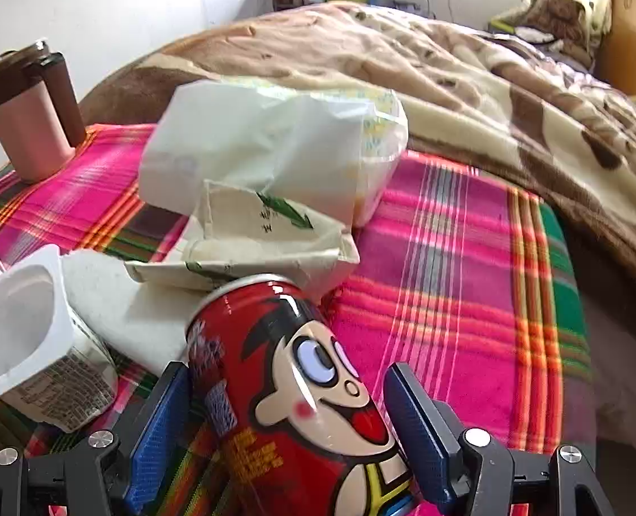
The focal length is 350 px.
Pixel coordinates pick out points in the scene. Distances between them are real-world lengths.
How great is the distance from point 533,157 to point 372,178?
30.7 cm

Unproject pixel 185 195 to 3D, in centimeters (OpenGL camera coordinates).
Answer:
(-7.4, 3.6, -18.5)

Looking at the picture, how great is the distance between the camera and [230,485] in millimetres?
107

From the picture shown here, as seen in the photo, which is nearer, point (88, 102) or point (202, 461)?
point (202, 461)

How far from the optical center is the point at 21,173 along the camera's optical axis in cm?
24.5

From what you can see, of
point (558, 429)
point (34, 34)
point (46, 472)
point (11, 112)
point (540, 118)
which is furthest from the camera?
point (34, 34)

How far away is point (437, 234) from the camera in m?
0.20

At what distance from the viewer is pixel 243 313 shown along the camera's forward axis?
0.334 feet

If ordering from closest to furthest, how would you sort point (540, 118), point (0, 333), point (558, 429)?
point (0, 333) < point (558, 429) < point (540, 118)

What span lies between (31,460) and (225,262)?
0.10 meters

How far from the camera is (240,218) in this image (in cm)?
17.1

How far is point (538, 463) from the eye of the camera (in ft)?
0.21

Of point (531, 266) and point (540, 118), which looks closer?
point (531, 266)

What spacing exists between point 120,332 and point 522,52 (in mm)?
1418

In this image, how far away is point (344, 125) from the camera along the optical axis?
0.522ft

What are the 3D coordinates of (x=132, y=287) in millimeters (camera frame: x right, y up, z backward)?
(-85, -13, -143)

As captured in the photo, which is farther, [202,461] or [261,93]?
[261,93]

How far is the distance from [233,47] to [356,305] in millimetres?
600

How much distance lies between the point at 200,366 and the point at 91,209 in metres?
0.18

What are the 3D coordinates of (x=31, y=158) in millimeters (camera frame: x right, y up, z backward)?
(-265, 102, -237)

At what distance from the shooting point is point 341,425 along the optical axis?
0.08 m

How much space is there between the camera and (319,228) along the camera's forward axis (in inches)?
6.15

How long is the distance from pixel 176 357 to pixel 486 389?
0.13 meters
